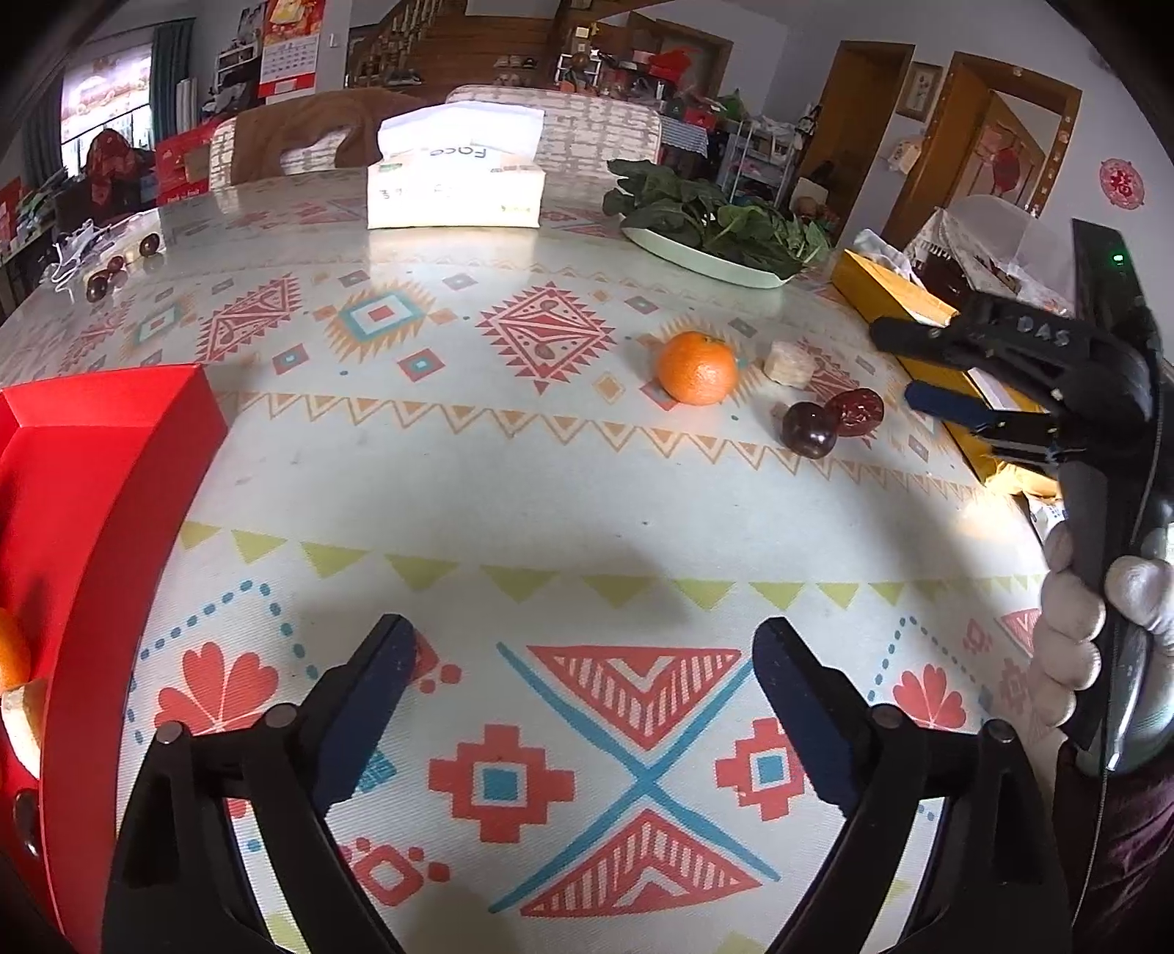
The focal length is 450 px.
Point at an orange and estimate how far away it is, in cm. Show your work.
Position in the image: (695, 365)
Edges: (669, 341), (725, 396)
Span in pixels = √((725 - 669)² + (396 - 341)²) = 78 px
True span ≈ 3.5 cm
Distance from the camera = focal length · true span / span in pixels = 450 · 3.5 / 78 = 20.2 cm
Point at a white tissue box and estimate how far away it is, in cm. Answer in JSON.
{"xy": [458, 183], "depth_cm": 27.1}
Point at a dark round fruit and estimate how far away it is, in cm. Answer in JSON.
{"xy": [808, 425], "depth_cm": 18.7}
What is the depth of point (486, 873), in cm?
8.1
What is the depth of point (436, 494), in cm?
15.0
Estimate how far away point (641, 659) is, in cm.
12.7
